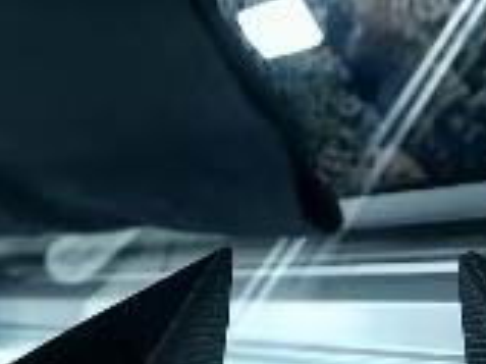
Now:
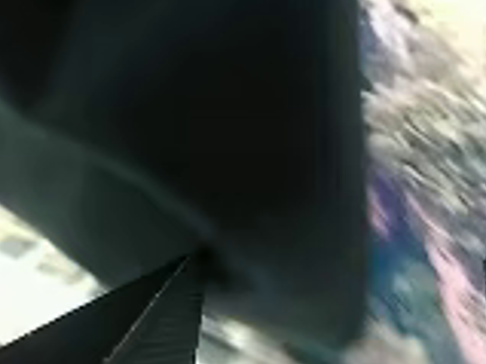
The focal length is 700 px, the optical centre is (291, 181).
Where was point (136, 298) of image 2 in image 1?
on the gripper
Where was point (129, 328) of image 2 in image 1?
on the gripper
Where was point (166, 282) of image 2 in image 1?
on the gripper
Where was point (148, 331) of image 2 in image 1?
on the gripper
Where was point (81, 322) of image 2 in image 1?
on the gripper
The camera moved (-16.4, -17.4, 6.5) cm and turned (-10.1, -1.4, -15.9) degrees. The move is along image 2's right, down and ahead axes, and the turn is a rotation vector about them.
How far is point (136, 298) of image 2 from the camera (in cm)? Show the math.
Match in image 1: it moves with the camera, so can't triangulate
Estimated depth ≈ 14.2 cm
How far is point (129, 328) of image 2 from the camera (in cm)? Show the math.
Match in image 1: it moves with the camera, so can't triangulate
Estimated depth ≈ 13.5 cm
